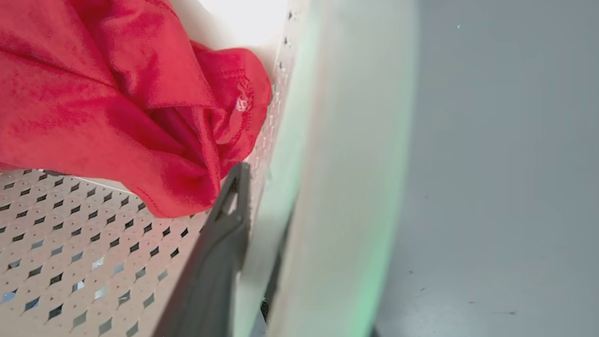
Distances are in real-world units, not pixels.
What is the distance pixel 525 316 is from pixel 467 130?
1.084 ft

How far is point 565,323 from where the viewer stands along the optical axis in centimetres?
57.2

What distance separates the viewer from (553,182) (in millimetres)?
488

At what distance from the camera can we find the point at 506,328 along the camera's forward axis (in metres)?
0.577

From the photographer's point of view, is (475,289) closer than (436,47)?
No

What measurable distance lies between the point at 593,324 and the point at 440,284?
262 mm

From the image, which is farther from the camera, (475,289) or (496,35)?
(475,289)

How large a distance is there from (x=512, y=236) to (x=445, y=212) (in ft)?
0.347

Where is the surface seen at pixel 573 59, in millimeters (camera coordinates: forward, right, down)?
(437, 341, -136)

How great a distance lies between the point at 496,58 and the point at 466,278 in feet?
1.068

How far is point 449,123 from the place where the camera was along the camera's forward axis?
18.41 inches

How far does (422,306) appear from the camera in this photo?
0.567 meters

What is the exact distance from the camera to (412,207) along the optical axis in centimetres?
50.4

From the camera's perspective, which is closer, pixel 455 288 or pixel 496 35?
pixel 496 35

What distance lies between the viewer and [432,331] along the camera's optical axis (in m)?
0.585

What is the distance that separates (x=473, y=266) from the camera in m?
0.536

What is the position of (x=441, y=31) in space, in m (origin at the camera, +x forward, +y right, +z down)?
(0.433, 0.178, -0.174)
